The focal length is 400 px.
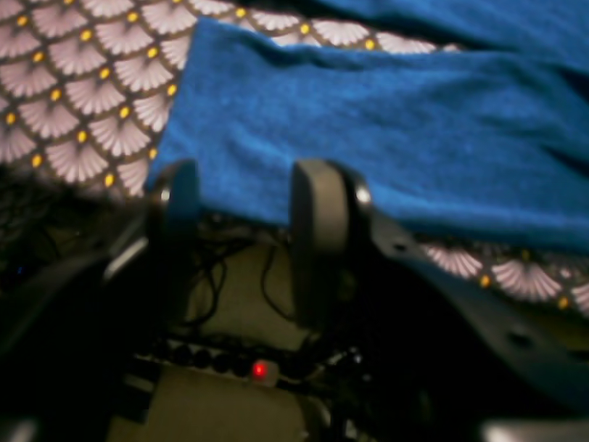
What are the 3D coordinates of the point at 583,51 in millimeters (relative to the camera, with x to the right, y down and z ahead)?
(170, -101, 250)

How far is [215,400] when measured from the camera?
868 mm

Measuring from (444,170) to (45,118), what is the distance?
21.9cm

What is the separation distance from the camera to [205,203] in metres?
0.197

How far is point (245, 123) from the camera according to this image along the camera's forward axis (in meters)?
0.213

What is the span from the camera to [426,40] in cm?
24.0

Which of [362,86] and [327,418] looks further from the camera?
[327,418]

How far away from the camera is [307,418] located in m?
0.889

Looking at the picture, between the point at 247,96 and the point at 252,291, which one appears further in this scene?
the point at 252,291

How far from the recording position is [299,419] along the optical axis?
2.908 feet

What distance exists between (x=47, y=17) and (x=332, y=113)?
174 millimetres

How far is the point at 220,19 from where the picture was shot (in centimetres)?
22.7

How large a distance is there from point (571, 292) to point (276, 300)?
74.2 cm

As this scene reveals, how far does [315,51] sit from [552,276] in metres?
0.174

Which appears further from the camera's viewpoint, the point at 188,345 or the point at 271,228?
the point at 188,345

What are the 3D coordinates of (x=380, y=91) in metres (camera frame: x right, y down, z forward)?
(0.047, -0.072, 0.223)

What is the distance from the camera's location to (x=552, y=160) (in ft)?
0.762

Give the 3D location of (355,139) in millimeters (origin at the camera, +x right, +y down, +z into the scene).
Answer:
(32, -44, 218)

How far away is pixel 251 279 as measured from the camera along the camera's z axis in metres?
0.928

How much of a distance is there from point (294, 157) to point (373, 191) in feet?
0.149

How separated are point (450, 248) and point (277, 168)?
0.099 metres
